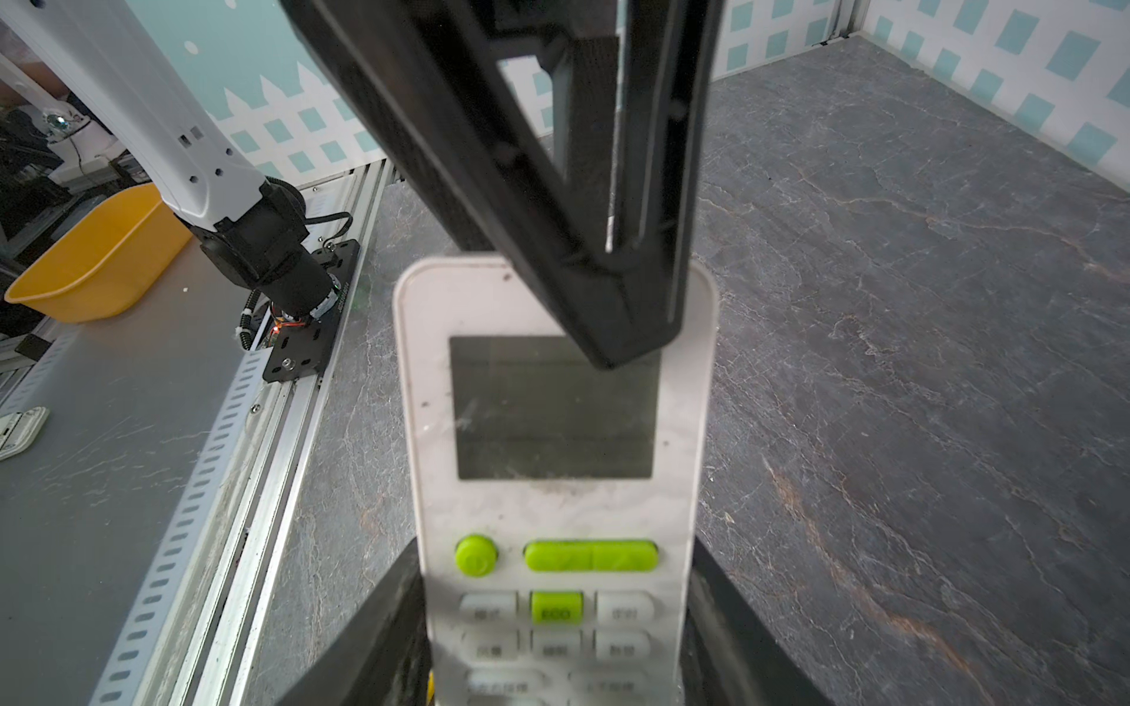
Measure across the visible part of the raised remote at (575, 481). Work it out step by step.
Real size ≈ 5.4 cm
Opposite edges: (411, 481), (699, 481)
Size in the image = 699 - 411 = 288 px
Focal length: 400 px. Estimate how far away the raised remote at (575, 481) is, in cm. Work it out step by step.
Depth = focal length · real size / size in the image = 400 · 5.4 / 288 = 7.5 cm
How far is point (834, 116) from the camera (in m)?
0.448
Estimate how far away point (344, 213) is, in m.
0.560
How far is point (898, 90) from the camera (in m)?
0.446
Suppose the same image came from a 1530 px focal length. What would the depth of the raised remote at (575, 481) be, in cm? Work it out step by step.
Depth = focal length · real size / size in the image = 1530 · 5.4 / 288 = 28.7 cm
